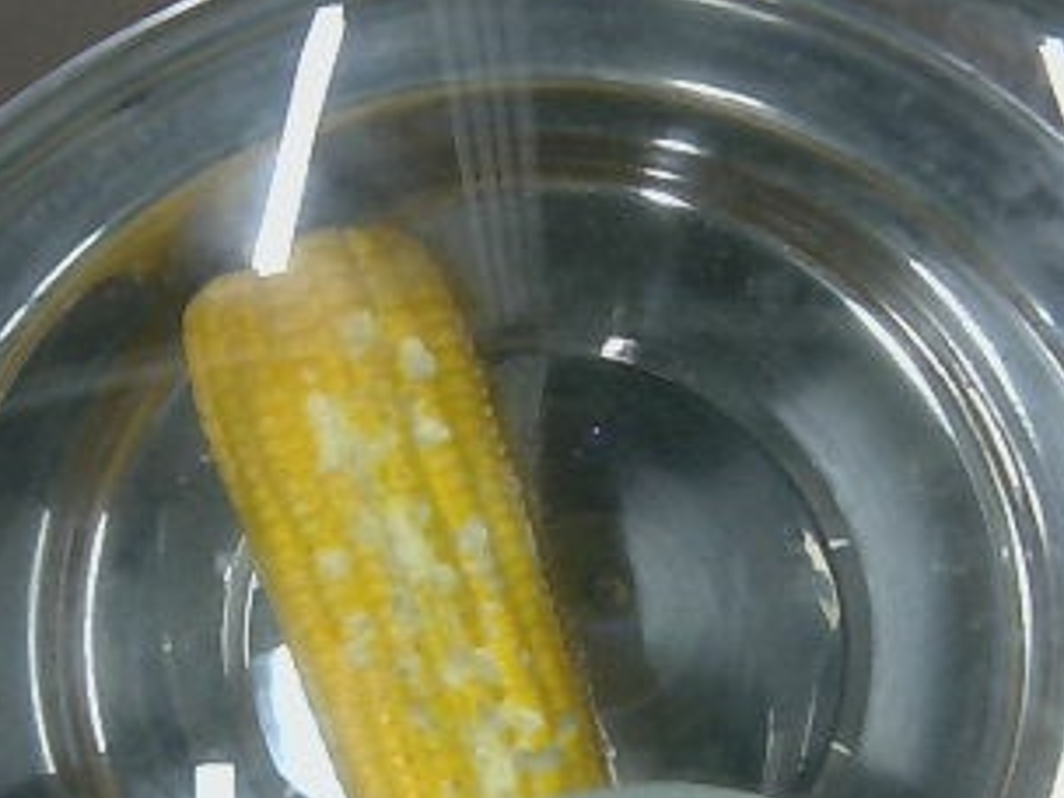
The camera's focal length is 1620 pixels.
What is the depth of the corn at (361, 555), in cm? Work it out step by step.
Real size ≈ 4.9 cm
Endpoints: (269, 591), (524, 494)
Size in the image = √((524 − 269)² + (591 − 494)²) = 273 px
Distance from the camera = focal length × real size ÷ size in the image = 1620 × 4.9 ÷ 273 = 29.1 cm
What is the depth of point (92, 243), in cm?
23.0
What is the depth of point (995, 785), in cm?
29.7
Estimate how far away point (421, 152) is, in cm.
25.4
